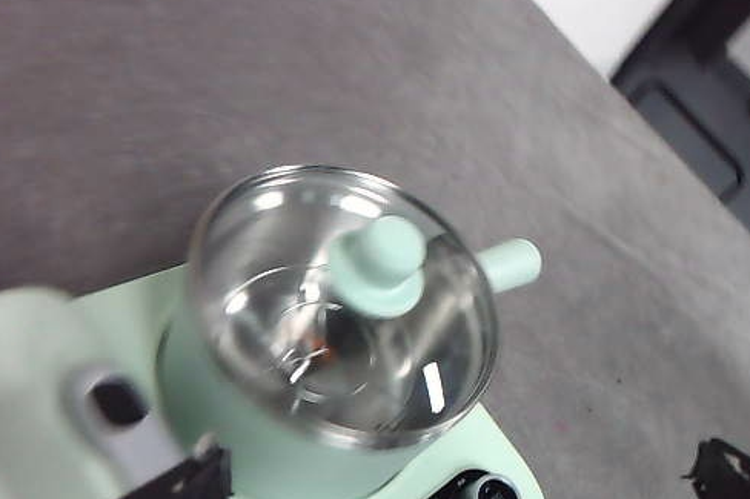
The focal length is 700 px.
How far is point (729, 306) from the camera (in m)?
0.76
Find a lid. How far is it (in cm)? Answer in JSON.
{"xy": [346, 304], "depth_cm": 32.2}
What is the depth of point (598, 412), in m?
0.58
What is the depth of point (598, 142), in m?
0.82
